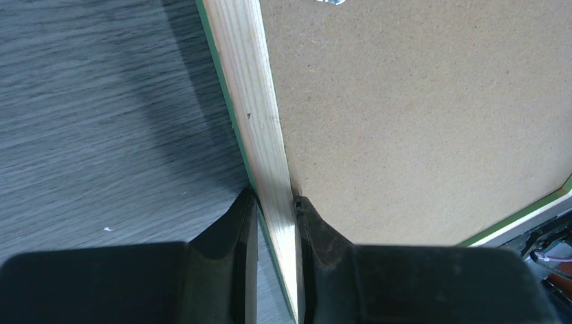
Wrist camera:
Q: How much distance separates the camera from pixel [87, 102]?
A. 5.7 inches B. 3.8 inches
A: B
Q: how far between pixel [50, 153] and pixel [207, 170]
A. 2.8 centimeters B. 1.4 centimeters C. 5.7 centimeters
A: C
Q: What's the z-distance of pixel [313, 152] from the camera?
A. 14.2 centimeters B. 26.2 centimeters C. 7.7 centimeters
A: A
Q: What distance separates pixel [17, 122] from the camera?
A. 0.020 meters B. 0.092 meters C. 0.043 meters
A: B
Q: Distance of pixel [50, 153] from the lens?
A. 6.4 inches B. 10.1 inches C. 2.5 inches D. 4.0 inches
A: D
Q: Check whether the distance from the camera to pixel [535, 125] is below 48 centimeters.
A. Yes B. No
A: A
